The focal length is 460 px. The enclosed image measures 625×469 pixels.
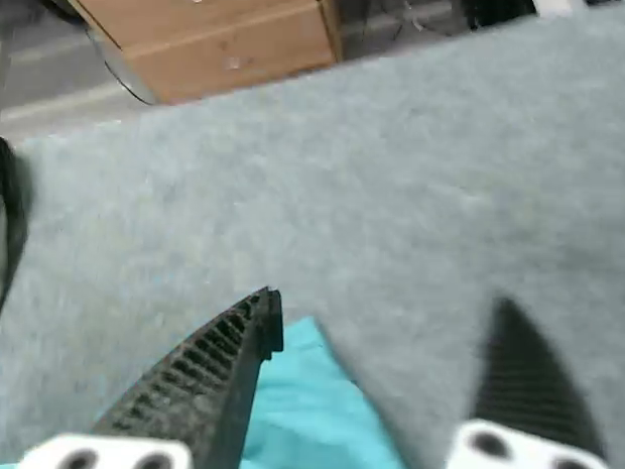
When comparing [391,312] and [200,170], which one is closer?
[391,312]

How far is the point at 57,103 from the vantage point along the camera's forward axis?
1.314m

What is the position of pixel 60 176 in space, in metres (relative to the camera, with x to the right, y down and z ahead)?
(-0.189, -0.044, 0.344)

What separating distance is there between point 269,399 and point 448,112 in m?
0.190

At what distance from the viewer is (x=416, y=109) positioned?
27.5cm

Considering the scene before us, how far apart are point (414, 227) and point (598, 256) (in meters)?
0.088

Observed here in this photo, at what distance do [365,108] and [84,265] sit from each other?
8.54 inches

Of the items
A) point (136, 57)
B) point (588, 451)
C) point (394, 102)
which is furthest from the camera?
point (136, 57)

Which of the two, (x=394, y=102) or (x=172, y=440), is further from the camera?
(x=394, y=102)

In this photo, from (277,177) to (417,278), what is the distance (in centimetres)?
10.9

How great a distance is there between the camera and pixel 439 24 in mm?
1021

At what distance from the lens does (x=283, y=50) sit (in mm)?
995

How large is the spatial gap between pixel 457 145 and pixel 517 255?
0.070m

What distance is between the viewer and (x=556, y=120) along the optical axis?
24.5 centimetres

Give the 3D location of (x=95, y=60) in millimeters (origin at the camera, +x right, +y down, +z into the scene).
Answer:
(-629, -505, 1320)

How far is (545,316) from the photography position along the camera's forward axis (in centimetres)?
22.2

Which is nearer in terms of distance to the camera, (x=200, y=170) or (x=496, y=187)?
(x=496, y=187)

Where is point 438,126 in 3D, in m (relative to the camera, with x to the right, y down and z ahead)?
(0.073, -0.063, 0.267)

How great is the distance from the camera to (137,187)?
32.1 centimetres

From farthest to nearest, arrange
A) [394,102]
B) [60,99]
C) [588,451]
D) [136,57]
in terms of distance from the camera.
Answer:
[60,99]
[136,57]
[394,102]
[588,451]

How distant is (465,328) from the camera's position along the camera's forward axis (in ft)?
0.755

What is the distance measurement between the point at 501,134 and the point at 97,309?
0.890 feet

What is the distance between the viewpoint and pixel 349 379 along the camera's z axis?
0.780 ft
